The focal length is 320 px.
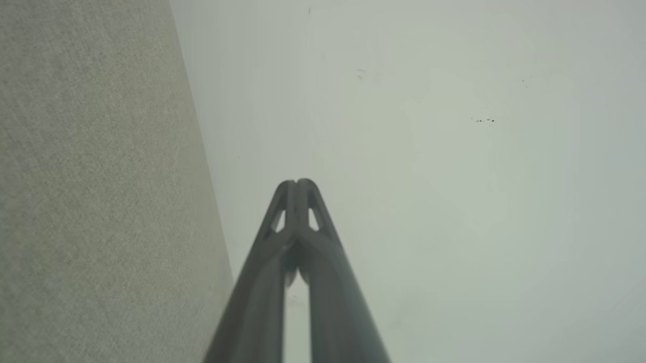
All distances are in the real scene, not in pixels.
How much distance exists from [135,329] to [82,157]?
0.473 feet

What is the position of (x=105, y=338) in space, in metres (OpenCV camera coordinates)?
(-0.148, 0.107, 0.209)

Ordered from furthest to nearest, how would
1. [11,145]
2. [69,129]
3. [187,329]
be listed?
[187,329], [69,129], [11,145]

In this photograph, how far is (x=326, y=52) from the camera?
46.2 cm

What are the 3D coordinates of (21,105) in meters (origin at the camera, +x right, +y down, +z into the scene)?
(-0.147, -0.037, 0.141)

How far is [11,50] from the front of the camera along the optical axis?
0.135m

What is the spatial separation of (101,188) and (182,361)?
22.4cm

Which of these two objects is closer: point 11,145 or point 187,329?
point 11,145

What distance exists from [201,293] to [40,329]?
0.232 metres

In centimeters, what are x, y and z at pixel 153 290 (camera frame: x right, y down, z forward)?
(-14.7, 9.5, 27.0)

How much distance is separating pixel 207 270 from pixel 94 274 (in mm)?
212

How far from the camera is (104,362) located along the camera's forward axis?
20.8 cm

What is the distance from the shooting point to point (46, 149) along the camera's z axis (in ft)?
0.516

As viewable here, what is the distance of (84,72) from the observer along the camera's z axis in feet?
0.598

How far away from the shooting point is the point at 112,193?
0.696 feet

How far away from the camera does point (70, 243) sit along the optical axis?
0.577ft

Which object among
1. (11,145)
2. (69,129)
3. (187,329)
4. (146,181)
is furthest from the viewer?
(187,329)

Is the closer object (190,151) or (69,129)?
(69,129)

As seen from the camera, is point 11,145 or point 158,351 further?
point 158,351

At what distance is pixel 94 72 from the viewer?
0.627 feet

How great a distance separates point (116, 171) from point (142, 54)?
4.03 inches

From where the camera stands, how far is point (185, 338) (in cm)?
33.5

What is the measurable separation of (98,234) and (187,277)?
15.6 centimetres
